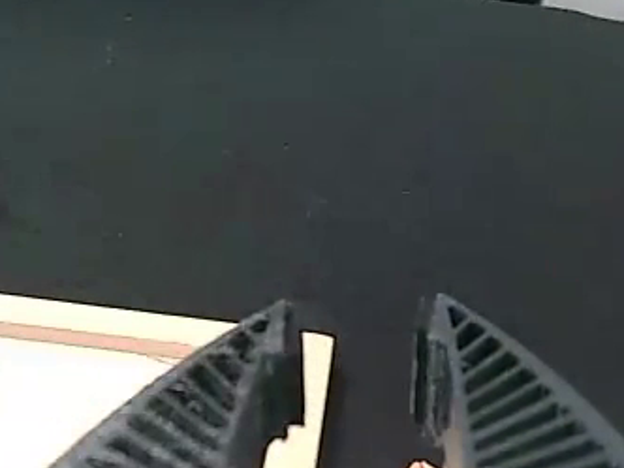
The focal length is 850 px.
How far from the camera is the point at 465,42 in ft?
1.240

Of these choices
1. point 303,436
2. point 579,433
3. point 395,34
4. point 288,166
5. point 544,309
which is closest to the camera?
point 579,433

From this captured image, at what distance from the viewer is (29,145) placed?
315mm

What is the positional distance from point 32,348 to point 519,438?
18.9 cm

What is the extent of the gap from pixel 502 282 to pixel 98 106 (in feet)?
0.549

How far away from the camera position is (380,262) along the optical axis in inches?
11.23

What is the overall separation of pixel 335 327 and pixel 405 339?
0.071 feet

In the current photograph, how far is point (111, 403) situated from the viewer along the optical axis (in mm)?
243

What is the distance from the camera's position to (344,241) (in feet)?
0.952

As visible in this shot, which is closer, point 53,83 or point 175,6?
point 53,83

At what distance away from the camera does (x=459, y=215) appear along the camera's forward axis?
30.2 centimetres

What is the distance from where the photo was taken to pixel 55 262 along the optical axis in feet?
0.913

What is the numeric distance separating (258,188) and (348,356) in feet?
0.251

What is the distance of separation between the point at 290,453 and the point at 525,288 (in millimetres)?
98

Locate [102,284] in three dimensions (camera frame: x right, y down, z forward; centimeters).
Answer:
(-6.5, 1.6, 27.2)

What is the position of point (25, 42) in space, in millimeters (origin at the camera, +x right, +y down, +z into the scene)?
(-119, -80, 358)

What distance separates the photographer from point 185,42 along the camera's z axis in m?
0.365

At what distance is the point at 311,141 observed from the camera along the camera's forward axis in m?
0.324

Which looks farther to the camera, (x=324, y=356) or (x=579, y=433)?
(x=324, y=356)

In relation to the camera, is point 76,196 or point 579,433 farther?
point 76,196

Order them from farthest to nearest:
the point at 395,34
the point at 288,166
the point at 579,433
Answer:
the point at 395,34
the point at 288,166
the point at 579,433

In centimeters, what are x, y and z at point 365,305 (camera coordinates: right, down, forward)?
(1.7, 2.3, 27.2)

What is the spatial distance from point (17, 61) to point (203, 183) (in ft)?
0.347
